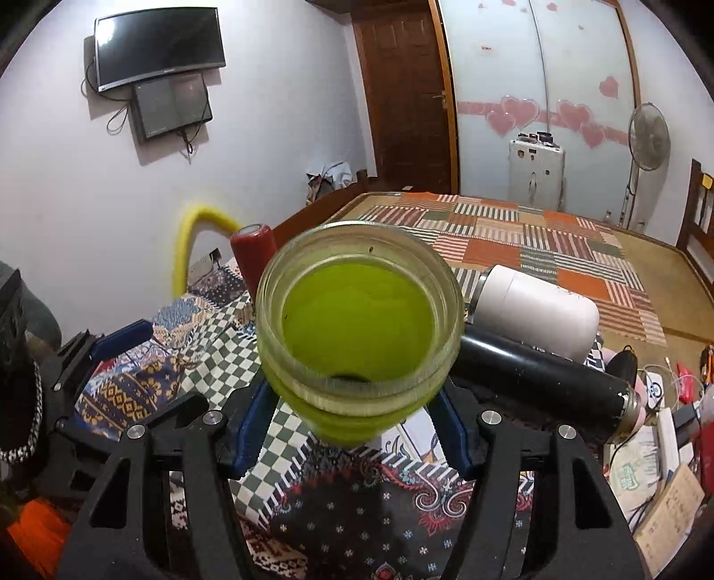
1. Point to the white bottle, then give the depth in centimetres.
535,312, 22 cm
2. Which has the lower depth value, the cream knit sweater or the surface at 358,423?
no cream knit sweater in this image
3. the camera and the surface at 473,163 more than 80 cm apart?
yes
